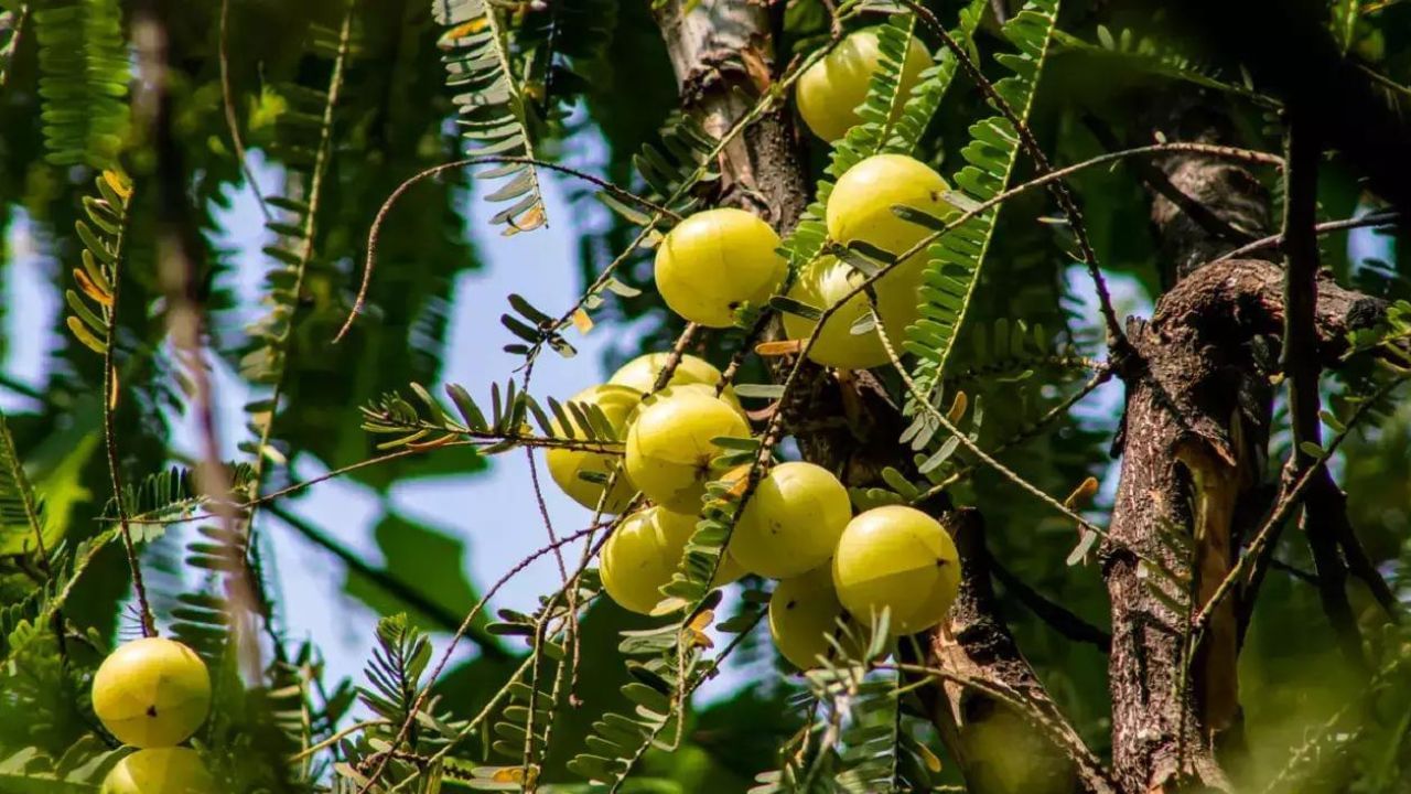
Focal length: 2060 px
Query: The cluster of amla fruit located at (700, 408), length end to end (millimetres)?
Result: 150
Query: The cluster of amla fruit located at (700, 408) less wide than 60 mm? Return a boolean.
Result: False
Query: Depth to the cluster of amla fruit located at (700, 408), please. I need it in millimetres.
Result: 481
